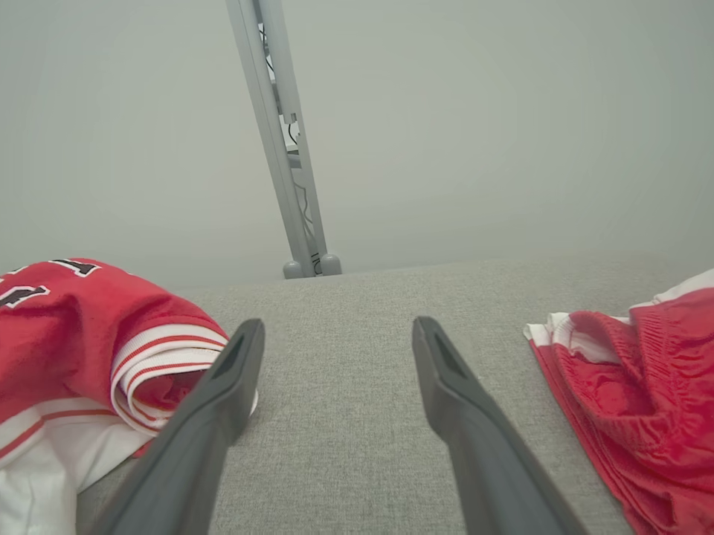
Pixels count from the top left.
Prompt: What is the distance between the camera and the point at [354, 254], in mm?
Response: Approx. 737 mm

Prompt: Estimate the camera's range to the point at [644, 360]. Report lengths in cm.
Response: Approx. 19.7 cm

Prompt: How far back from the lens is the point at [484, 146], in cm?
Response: Approx. 63.3 cm

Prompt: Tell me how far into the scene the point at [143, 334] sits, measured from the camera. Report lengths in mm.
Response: Approx. 196 mm

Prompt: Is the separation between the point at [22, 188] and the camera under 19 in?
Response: No

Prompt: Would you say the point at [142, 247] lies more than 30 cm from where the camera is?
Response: Yes

